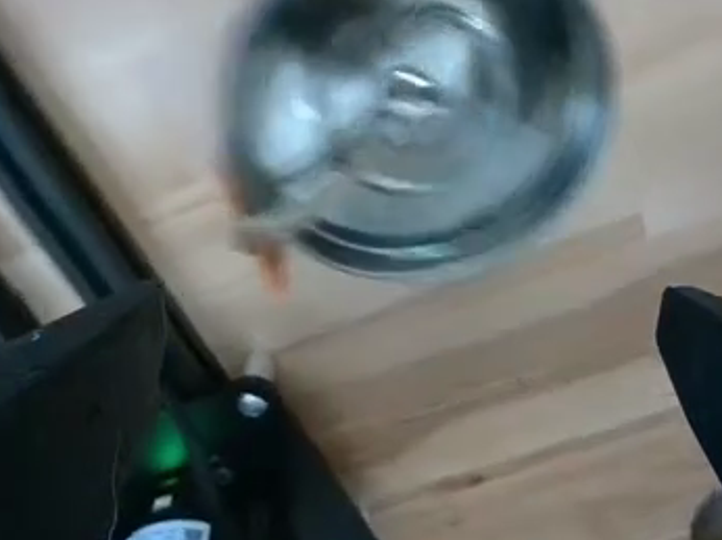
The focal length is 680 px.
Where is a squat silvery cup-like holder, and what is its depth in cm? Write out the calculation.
Location: (410, 67)
Edges: (223, 85), (613, 70)
Size in the image = √((613 − 223)² + (85 − 70)²) = 390 px
Real size ≈ 7.3 cm
Depth = focal length × real size / size in the image = 680 × 7.3 / 390 = 12.7 cm
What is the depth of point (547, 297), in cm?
25.8
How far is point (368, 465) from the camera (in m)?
0.302
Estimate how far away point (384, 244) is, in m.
0.146
